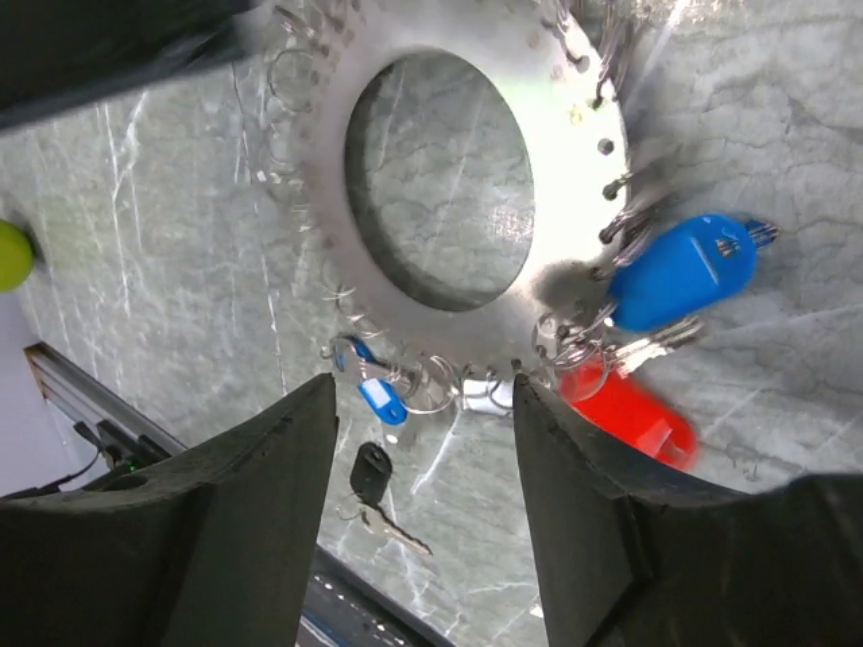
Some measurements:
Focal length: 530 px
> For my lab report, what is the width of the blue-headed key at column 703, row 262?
approximately 0.022m
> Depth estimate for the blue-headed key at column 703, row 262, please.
approximately 0.133m
